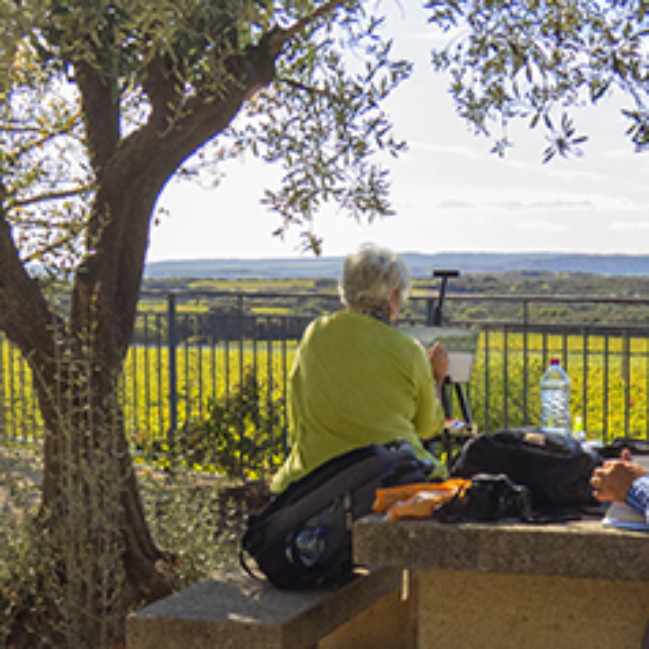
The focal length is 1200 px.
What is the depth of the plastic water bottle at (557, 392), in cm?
521.5
